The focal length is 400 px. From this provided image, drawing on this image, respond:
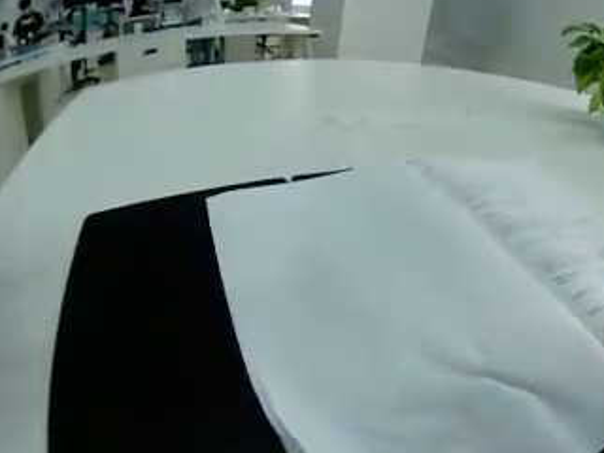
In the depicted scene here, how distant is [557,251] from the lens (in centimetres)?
25.5

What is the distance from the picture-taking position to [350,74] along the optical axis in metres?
0.849

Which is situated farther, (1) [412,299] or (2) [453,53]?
(2) [453,53]

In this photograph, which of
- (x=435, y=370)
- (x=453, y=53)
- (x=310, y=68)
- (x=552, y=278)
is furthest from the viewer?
(x=453, y=53)

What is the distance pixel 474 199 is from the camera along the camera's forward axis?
0.320 metres

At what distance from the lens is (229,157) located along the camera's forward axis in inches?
15.99

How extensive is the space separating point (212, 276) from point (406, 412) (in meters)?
0.142

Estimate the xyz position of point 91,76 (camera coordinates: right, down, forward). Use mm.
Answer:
(-3144, -2226, 4914)

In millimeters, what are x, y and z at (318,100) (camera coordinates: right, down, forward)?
(18, -200, 613)

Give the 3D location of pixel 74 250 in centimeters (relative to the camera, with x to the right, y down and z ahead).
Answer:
(-17.8, 1.1, 27.1)

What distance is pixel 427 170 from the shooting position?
0.364 meters

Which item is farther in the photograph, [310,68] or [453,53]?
[453,53]

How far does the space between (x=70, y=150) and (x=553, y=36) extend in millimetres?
2925

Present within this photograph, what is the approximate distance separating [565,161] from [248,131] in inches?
17.00

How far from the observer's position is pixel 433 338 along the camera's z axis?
0.191 metres

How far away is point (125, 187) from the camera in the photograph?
0.357m

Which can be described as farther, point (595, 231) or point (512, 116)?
point (512, 116)

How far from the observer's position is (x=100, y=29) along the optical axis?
4372 mm

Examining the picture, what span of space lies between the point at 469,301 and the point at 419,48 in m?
3.124

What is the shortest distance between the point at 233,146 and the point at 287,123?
101 mm

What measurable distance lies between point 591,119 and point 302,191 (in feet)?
3.015

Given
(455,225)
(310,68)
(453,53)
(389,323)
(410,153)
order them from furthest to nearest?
(453,53), (310,68), (410,153), (455,225), (389,323)

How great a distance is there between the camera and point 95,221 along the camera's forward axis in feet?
1.003
